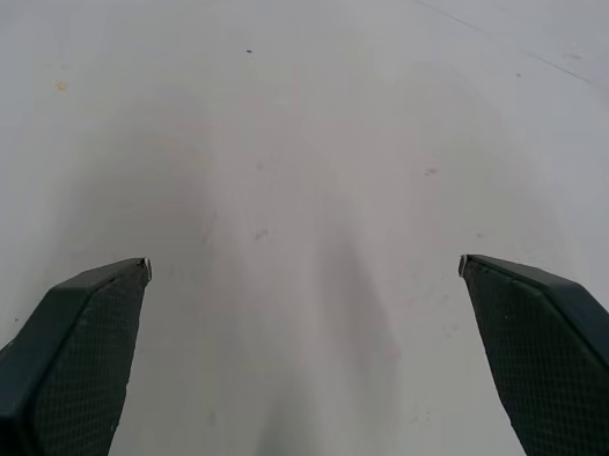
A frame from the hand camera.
Question: Who's farther from the camera here, the spot at pixel 224,218 or the spot at pixel 68,82?
Answer: The spot at pixel 68,82 is more distant.

Question: Please tell me the depth of the spot at pixel 262,406 as seen from the camera.
Answer: Maybe 5.1 in.

Question: The spot at pixel 92,354 — depth?
Answer: Somewhere near 2.7 in.

